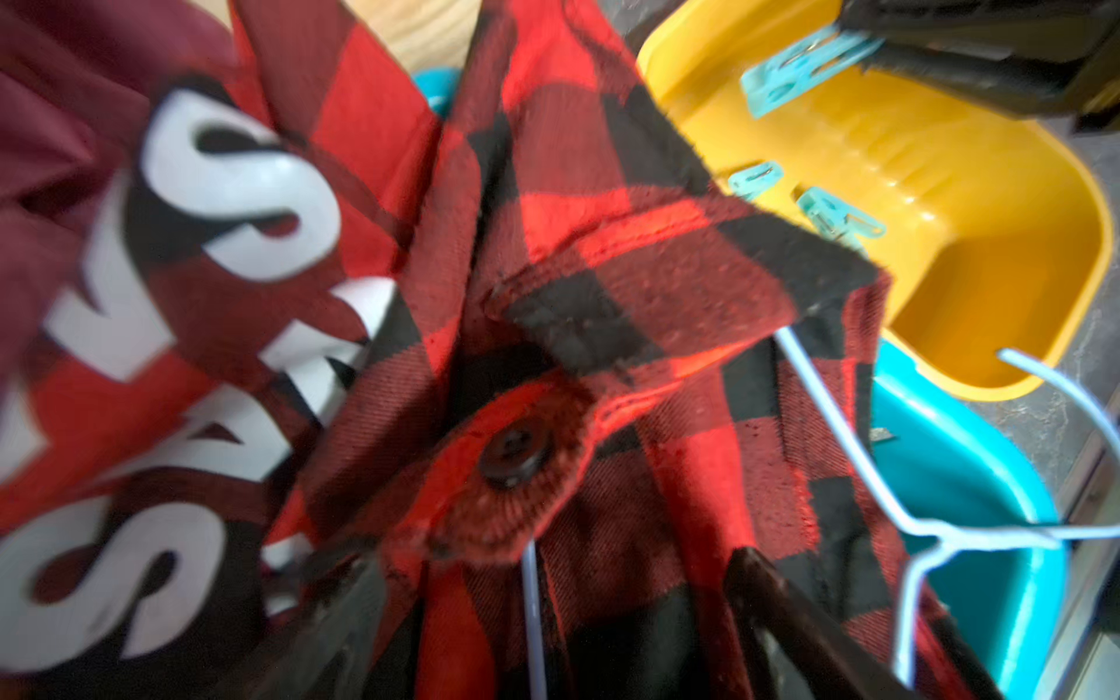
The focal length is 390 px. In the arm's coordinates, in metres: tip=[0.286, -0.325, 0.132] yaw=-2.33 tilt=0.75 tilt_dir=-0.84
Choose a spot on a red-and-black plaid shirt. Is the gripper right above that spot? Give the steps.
Red-and-black plaid shirt: pixel (605, 241)
Where the gripper would land: (553, 560)
Error right in the picture ≈ 0.012 m
Error up in the picture ≈ 0.076 m
Picture right, in the arm's axes = (cos(yaw), sin(yaw)) = (cos(-2.33), sin(-2.33)) = (-0.688, -0.725)
Picture up, in the arm's axes = (-sin(yaw), cos(yaw)) = (0.725, -0.688)
Move = error right × picture right + error up × picture up = 0.012 × (-0.688, -0.725) + 0.076 × (0.725, -0.688) = (0.047, -0.061) m
Goal = tip + move = (0.286, -0.325) + (0.047, -0.061) = (0.333, -0.386) m
Distance to move = √(0.047² + (-0.061)²) = 0.077 m
Lined up (within 0.02 m)? 0.077 ≥ 0.02, so no
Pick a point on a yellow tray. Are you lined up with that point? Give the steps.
Yellow tray: pixel (999, 201)
Where the gripper would land: (553, 560)
Error right in the picture ≈ 0.277 m
Error up in the picture ≈ 0.166 m
Picture right, in the arm's axes = (cos(yaw), sin(yaw)) = (cos(-2.33), sin(-2.33)) = (-0.688, -0.725)
Picture up, in the arm's axes = (-sin(yaw), cos(yaw)) = (0.725, -0.688)
Move = error right × picture right + error up × picture up = 0.277 × (-0.688, -0.725) + 0.166 × (0.725, -0.688) = (-0.070, -0.315) m
Goal = tip + move = (0.286, -0.325) + (-0.070, -0.315) = (0.216, -0.640) m
Distance to move = √((-0.070)² + (-0.315)²) = 0.323 m
Lined up (within 0.02 m)? 0.323 ≥ 0.02, so no
